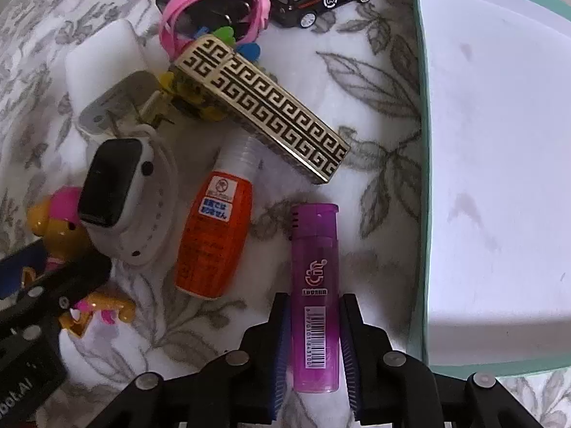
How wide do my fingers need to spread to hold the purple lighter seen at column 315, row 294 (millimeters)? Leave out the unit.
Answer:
18
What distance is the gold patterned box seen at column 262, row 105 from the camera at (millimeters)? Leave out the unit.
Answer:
108
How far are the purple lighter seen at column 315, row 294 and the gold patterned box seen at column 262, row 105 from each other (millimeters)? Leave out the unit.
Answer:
75
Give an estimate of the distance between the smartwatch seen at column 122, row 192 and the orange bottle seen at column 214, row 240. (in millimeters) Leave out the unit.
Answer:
42
